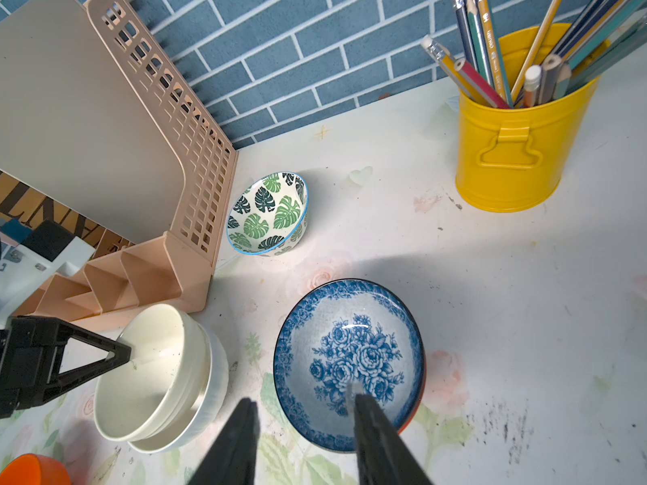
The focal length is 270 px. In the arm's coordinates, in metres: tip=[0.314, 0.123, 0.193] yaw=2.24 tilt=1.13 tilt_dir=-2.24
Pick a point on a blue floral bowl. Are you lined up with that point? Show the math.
Blue floral bowl: at (352, 356)
Where the gripper would land if lowered straight down: (393, 436)
Error right in the image ≈ -0.020 m
Error up in the image ≈ 0.057 m
Image right, in the arm's axes = (cos(yaw), sin(yaw)) = (cos(2.24), sin(2.24)) = (-0.620, 0.784)
Image up, in the arm's axes = (-sin(yaw), cos(yaw)) = (-0.784, -0.620)
Move = error right × image right + error up × image up = -0.020 × (-0.620, 0.784) + 0.057 × (-0.784, -0.620) = (-0.032, -0.051) m
Target = tip + move = (0.314, 0.123) + (-0.032, -0.051) = (0.282, 0.072) m
Length of the move = √((-0.032)² + (-0.051)²) = 0.060 m
Lined up (within 0.02 m)? 0.060 ≥ 0.02, so no
